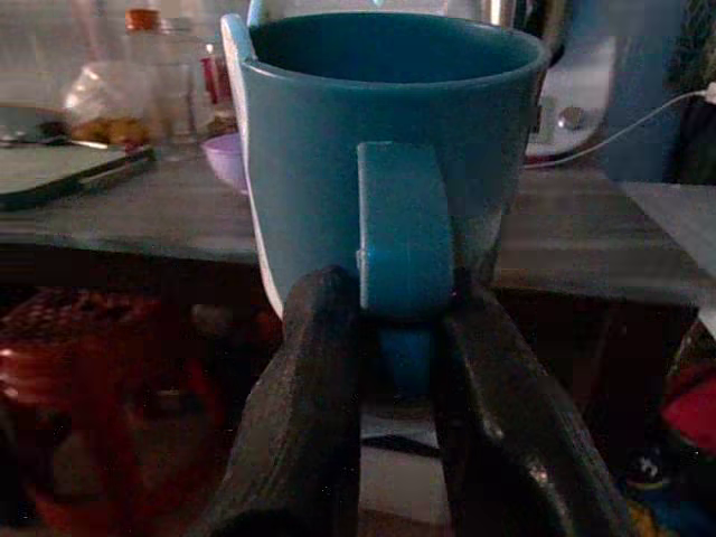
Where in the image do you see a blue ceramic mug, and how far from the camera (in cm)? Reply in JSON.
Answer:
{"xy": [386, 134], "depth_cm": 8.2}

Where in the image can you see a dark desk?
(147, 214)

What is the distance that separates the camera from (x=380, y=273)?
0.236 feet

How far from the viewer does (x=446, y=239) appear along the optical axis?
72mm

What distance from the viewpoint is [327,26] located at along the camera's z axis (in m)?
0.139

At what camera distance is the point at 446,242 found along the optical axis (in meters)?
0.072

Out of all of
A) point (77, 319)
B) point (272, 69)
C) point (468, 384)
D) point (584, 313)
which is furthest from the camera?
point (77, 319)

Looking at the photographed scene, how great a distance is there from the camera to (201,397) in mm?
918

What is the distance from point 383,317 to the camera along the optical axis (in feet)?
0.249

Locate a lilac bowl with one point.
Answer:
(225,157)

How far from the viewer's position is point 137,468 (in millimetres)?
826

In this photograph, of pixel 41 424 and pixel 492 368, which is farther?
pixel 41 424

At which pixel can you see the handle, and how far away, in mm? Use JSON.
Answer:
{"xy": [405, 229], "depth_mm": 72}

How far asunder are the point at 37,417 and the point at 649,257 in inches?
41.02

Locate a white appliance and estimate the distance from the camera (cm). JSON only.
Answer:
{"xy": [576, 94], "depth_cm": 65.3}

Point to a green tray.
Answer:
(56, 172)

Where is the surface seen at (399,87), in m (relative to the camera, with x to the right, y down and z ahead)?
(0.007, -0.030, 0.078)

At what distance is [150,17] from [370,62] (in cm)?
76.4

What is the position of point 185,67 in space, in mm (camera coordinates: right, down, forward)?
(-312, -352, 814)

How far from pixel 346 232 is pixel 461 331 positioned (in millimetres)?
32

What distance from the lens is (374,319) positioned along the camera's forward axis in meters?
0.077

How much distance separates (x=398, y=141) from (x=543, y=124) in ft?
2.187

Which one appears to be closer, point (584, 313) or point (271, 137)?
point (271, 137)
